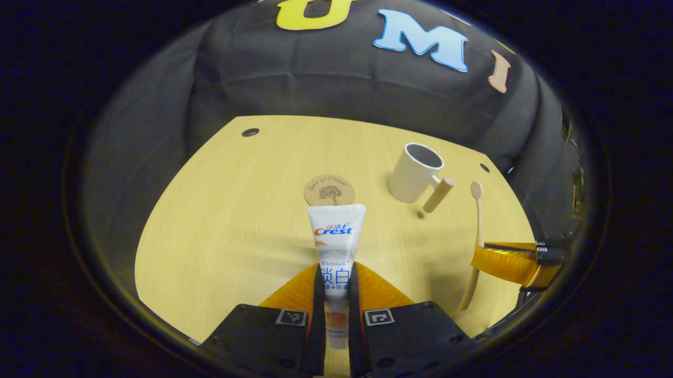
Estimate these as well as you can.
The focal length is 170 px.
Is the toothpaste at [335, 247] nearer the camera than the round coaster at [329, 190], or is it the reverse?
toothpaste
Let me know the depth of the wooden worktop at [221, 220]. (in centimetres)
25.4
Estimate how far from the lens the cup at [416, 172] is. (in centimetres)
27.2
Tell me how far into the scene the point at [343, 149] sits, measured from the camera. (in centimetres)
44.2
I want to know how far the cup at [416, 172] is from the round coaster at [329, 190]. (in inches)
6.6
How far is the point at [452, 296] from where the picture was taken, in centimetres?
18.7
